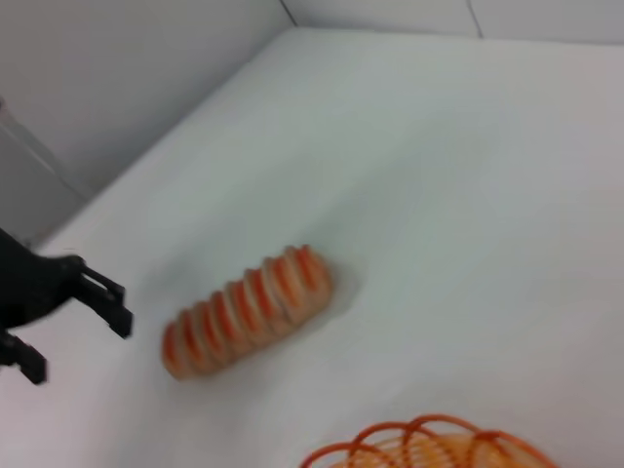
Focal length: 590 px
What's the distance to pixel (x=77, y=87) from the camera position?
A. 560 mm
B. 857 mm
B. 857 mm
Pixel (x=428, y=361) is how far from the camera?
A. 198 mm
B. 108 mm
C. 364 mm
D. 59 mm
C. 364 mm
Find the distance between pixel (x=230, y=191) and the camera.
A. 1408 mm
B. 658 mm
B. 658 mm
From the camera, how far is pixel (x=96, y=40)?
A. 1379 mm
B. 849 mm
B. 849 mm
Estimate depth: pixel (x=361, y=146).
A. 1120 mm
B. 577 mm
B. 577 mm
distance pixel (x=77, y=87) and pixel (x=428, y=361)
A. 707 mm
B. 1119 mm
A. 707 mm
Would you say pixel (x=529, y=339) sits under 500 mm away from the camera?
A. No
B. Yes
B. Yes
